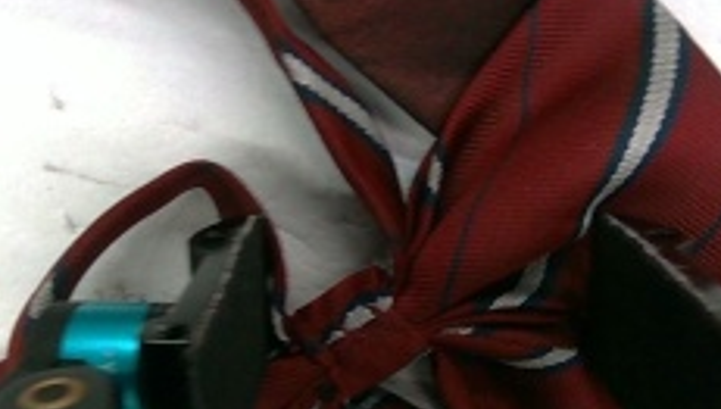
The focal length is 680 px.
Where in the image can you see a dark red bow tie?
[510, 254]

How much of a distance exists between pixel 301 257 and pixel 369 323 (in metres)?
0.02

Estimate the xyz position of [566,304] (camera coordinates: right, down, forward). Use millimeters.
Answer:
(28, 14, 92)

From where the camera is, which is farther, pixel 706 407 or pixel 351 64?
pixel 351 64

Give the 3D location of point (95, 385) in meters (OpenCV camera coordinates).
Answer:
(-0.025, 0.017, 0.062)

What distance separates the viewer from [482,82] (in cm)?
10.3

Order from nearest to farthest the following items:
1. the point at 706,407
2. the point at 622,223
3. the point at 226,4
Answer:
the point at 706,407 → the point at 622,223 → the point at 226,4

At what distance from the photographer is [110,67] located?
4.60 inches

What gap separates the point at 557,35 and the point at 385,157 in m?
0.03

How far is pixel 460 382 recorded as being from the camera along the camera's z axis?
100 millimetres

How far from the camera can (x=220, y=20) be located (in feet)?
0.38

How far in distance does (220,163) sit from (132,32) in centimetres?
2.7

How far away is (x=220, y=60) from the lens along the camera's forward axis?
11.5cm

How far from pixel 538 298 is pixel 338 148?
0.04 metres

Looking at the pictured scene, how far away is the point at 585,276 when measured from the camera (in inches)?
3.53

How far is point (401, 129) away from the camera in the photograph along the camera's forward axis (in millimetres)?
111

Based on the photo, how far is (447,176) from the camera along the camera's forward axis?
103 mm
